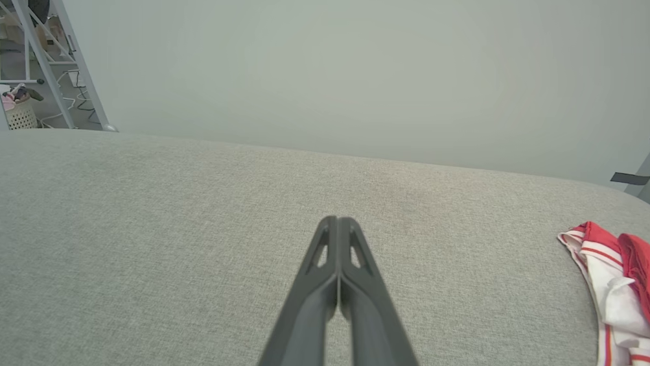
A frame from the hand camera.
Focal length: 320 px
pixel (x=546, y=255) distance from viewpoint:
0.30m.
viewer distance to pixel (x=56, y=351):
0.21m.
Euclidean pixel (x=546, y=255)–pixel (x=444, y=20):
0.39m.
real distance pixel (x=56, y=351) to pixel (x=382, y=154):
0.58m.
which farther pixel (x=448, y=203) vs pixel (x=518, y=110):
Pixel (x=518, y=110).
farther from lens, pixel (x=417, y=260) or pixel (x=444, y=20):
Pixel (x=444, y=20).
